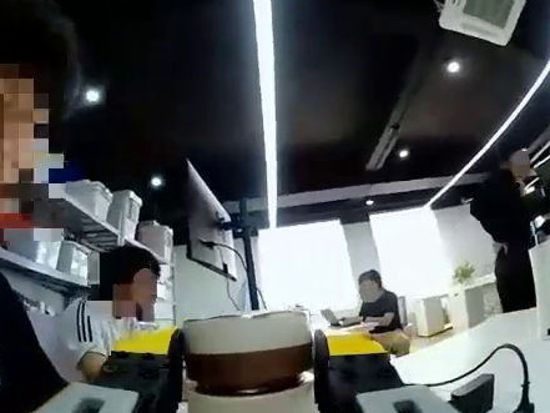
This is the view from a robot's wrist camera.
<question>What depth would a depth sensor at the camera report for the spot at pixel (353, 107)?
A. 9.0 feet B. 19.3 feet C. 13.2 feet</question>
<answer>A</answer>
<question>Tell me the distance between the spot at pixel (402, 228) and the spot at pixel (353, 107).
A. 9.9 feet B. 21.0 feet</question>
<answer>A</answer>
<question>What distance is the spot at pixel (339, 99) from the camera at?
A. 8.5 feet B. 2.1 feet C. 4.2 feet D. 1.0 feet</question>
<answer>A</answer>
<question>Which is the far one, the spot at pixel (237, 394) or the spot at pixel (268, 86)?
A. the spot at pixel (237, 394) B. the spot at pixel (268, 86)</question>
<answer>B</answer>
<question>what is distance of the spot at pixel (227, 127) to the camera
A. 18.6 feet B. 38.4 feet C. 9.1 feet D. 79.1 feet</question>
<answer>C</answer>
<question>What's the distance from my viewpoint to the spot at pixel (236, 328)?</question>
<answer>0.3 feet</answer>
